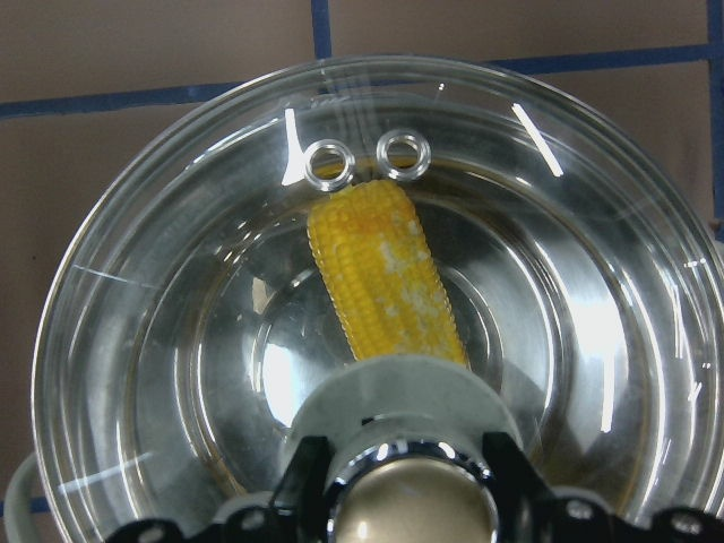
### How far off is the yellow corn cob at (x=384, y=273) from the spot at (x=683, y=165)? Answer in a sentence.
Between the spot at (x=683, y=165) and the yellow corn cob at (x=384, y=273), the distance is 223 mm.

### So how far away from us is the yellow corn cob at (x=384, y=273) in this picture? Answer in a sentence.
The camera depth at the yellow corn cob at (x=384, y=273) is 228 mm.

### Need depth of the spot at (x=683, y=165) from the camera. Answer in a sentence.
From the lens, the spot at (x=683, y=165) is about 325 mm away.

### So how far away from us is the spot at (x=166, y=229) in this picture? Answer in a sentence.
The distance between the lens and the spot at (x=166, y=229) is 198 mm.

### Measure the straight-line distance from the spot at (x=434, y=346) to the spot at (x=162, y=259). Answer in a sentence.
The estimated distance from the spot at (x=162, y=259) to the spot at (x=434, y=346) is 120 mm.

